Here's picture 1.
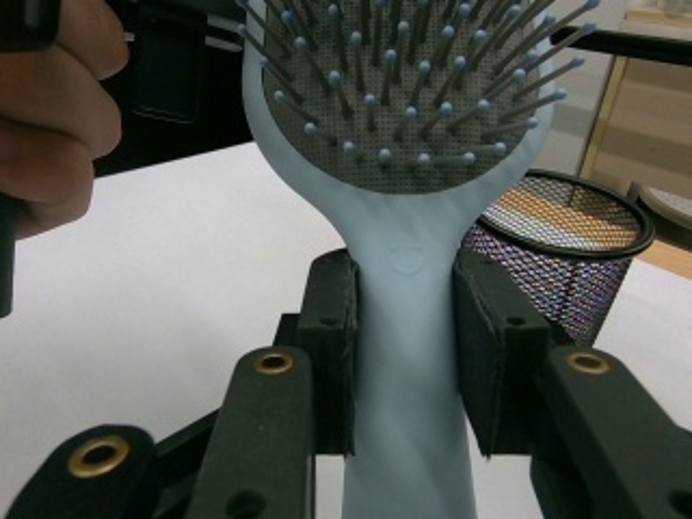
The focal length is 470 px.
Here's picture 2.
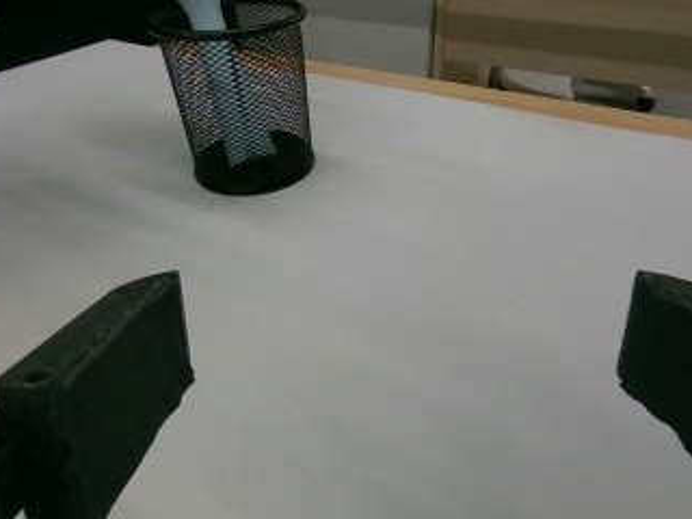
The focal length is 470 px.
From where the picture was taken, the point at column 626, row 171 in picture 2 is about 301 mm away.
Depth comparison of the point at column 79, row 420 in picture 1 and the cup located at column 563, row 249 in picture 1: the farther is the point at column 79, row 420 in picture 1.
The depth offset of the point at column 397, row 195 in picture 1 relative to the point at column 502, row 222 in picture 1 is -173 mm.
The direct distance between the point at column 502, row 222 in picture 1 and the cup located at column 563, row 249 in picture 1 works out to 73 mm.
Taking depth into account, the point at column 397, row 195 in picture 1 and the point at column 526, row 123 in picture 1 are 27 mm apart.
